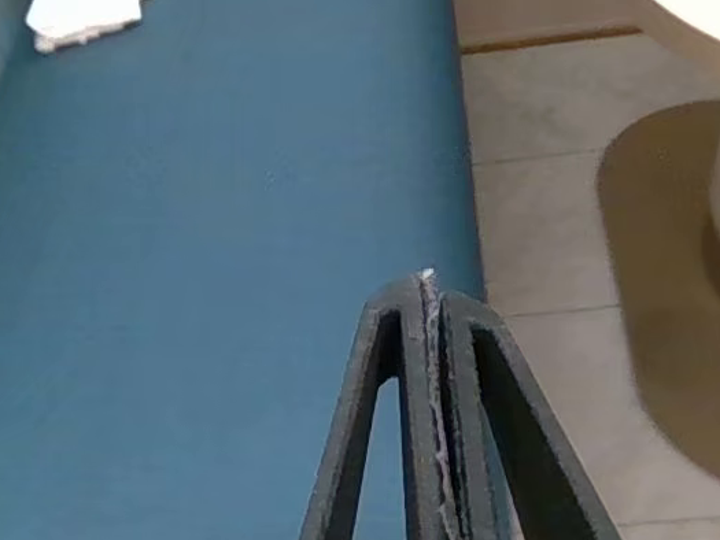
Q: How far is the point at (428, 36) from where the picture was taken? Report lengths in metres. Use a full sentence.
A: In camera coordinates, the point at (428, 36) has a depth of 0.955 metres.
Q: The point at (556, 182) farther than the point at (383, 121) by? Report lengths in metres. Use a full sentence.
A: In this image, the point at (556, 182) is behind the point at (383, 121) by roughly 0.567 metres.
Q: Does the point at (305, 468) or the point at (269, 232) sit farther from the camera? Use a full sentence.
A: Of the point at (305, 468) and the point at (269, 232), the camera is farther from the point at (269, 232).
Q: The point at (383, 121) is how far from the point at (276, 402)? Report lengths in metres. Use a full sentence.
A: The distance from the point at (276, 402) to the point at (383, 121) is 0.322 metres.
